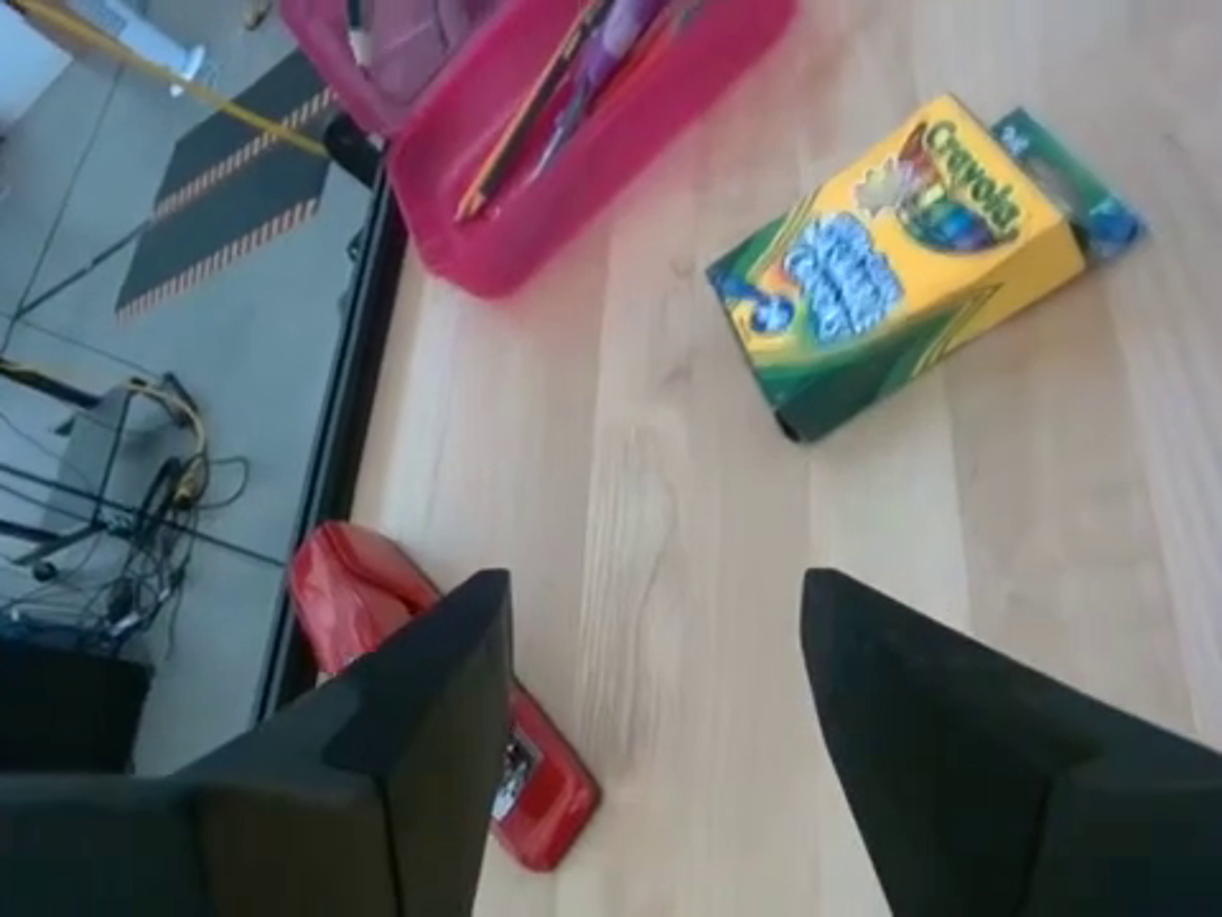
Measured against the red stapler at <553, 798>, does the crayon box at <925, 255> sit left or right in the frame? right
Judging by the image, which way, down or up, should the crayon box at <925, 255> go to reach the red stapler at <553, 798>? down
